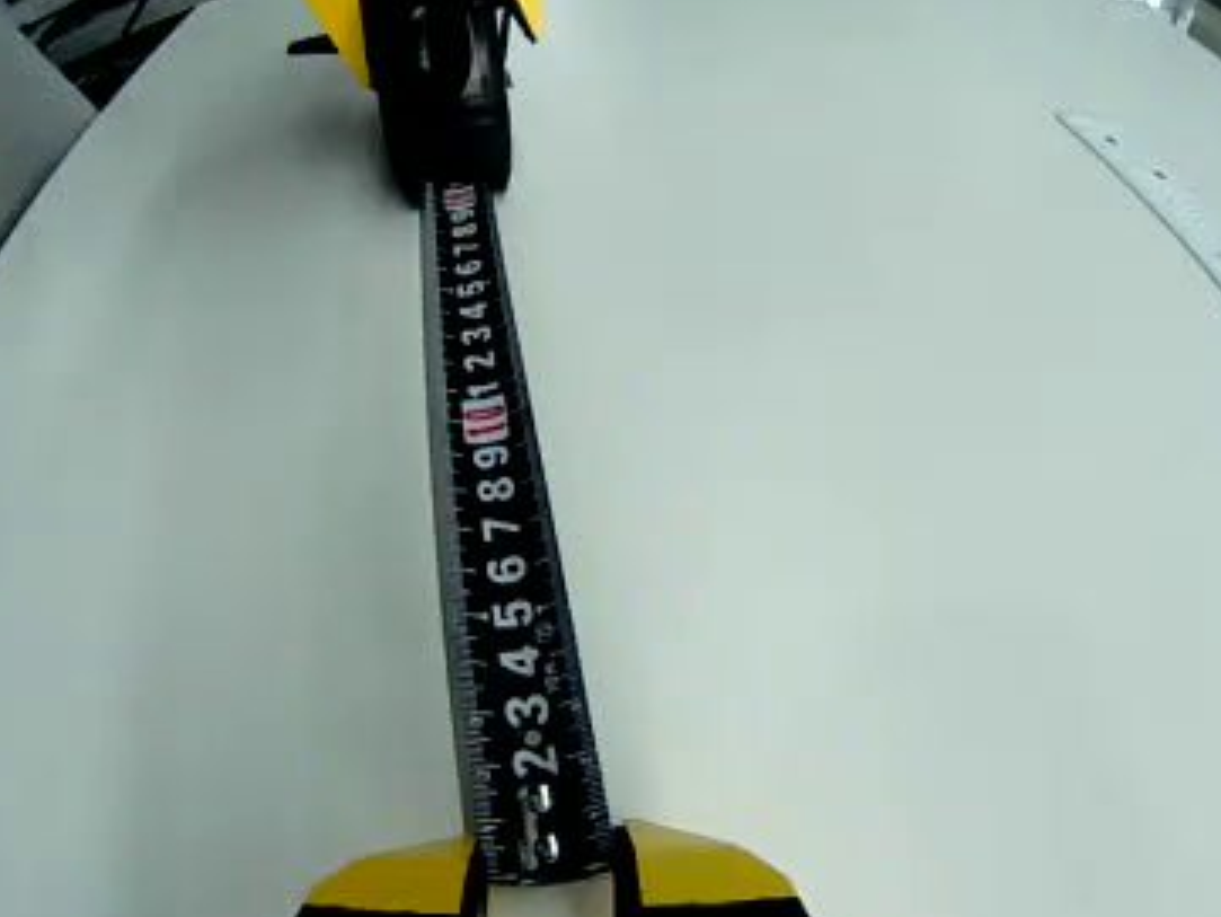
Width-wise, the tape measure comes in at 24 mm.
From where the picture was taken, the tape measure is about 118 mm away.
